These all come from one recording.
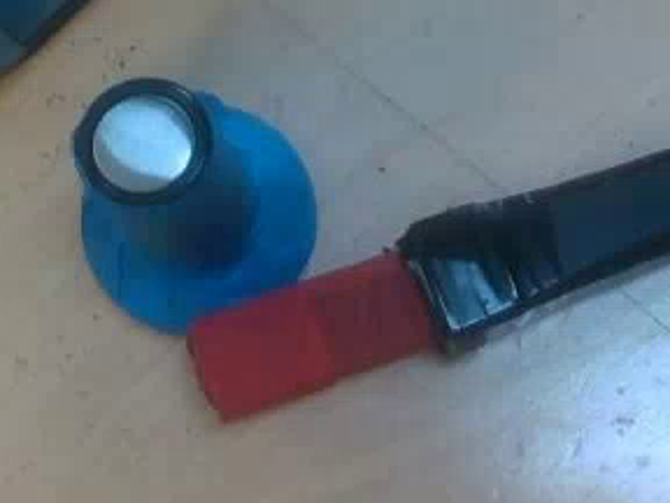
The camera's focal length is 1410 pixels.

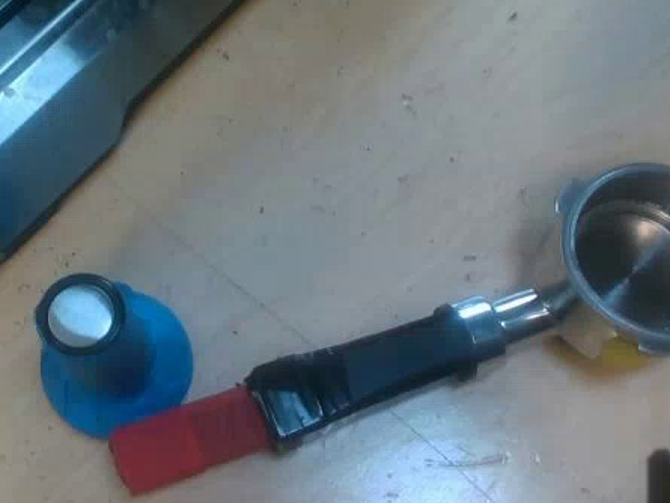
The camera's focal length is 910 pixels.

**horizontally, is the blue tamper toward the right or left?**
left

